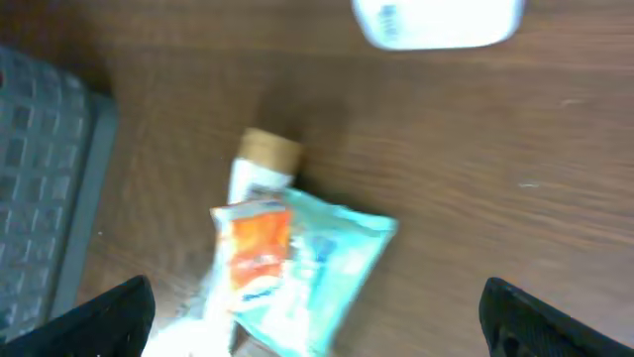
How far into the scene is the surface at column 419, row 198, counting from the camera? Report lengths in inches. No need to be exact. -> around 9 inches
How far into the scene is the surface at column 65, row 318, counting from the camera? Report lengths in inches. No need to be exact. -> around 3 inches
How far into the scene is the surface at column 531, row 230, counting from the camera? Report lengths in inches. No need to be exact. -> around 8 inches
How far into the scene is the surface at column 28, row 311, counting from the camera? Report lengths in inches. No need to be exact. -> around 15 inches
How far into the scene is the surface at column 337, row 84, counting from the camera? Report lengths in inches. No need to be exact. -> around 11 inches
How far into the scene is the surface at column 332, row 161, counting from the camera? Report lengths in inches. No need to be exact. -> around 10 inches
